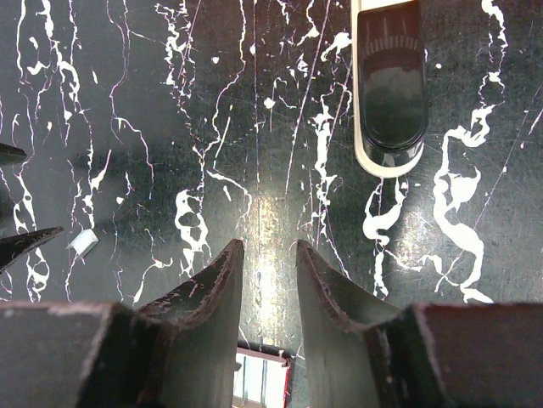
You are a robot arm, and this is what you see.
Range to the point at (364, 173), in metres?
approx. 0.198 metres
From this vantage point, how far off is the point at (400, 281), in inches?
approx. 7.7 inches
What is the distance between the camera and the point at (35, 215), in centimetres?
approx. 28.2 centimetres
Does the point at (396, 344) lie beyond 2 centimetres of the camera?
yes
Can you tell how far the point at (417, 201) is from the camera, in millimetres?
approx. 190 millimetres
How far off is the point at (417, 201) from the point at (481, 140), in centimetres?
approx. 4.6 centimetres
